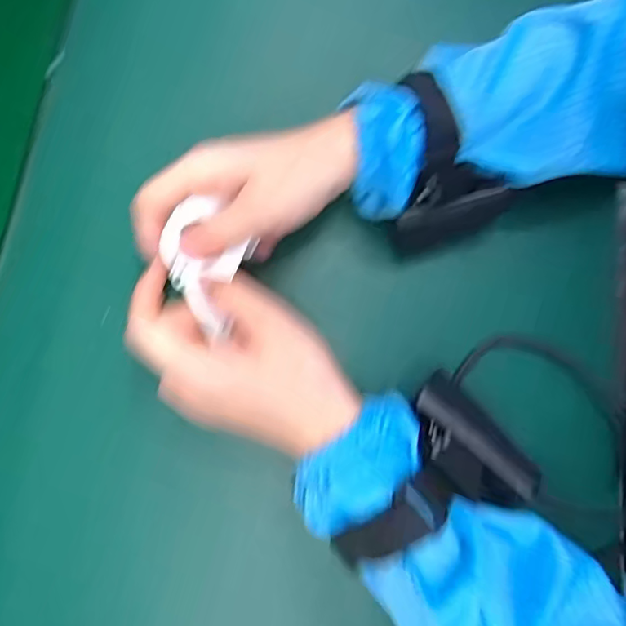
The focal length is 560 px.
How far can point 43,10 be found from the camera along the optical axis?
23.88 inches

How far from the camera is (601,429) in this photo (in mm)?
357

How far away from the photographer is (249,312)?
0.285 metres

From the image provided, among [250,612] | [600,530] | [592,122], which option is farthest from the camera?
[250,612]

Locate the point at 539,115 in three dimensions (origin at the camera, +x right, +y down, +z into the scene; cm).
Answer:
(12.8, -11.3, 31.5)

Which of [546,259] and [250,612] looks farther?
[250,612]

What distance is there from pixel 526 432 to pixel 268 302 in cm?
17.2

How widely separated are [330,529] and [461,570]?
0.061m

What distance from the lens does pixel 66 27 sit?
2.056 ft

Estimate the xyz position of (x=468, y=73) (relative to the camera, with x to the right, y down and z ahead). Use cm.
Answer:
(8.8, -13.8, 31.1)

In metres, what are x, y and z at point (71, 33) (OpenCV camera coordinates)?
(-0.302, -0.349, 0.635)

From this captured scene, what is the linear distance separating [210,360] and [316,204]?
10.3cm

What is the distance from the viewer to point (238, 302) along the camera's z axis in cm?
28.7

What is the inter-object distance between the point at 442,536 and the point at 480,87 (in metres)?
0.233

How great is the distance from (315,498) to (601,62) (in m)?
0.275

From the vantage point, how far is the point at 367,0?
2.404 ft

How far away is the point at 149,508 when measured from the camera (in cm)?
76.2

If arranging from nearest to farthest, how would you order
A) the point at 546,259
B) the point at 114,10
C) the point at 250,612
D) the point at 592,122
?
the point at 592,122 < the point at 546,259 < the point at 114,10 < the point at 250,612

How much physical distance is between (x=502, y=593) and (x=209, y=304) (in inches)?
7.56

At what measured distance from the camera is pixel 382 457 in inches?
11.34

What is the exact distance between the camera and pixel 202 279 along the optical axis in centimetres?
30.7

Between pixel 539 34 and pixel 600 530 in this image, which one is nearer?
pixel 539 34

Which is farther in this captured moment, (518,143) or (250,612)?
(250,612)
